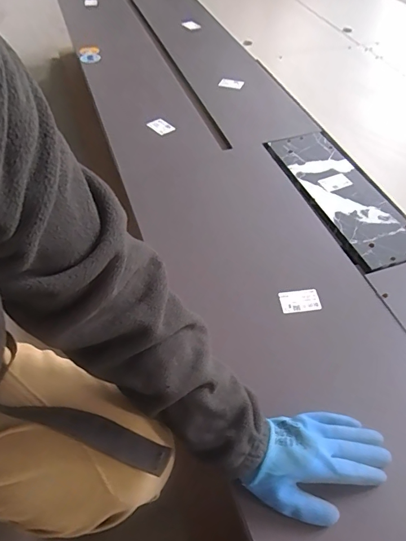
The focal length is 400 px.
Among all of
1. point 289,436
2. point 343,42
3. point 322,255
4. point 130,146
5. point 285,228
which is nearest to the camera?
point 289,436

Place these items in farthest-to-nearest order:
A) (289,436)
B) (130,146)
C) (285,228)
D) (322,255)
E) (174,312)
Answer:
(130,146) > (285,228) > (322,255) > (289,436) > (174,312)

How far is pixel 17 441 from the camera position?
0.401 meters

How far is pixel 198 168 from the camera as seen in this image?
0.914 metres

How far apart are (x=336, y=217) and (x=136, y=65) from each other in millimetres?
821

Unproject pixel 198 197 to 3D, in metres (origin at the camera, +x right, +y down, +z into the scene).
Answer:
(-0.002, -0.149, 0.889)

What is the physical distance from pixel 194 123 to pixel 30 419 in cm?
78.1

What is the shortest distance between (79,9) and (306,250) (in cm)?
136.3

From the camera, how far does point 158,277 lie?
36.9cm

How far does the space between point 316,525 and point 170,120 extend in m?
0.901

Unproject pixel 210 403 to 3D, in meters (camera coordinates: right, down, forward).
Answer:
(0.009, 0.135, 0.393)

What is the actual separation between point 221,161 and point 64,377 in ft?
1.992

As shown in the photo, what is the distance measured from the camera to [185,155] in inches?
37.31

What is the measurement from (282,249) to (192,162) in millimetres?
308

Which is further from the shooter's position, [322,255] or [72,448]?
[322,255]

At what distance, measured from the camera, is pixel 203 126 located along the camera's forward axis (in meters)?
0.988

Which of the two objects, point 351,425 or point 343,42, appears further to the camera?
point 343,42

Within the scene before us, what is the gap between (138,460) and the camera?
38.3cm

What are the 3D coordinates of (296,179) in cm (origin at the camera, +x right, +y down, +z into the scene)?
(19.5, -18.1, 82.6)

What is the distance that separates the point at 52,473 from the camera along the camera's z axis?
0.389m

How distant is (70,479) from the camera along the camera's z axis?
1.266 feet

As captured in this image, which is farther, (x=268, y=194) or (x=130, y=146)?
(x=130, y=146)

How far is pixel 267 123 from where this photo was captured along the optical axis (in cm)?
97.5
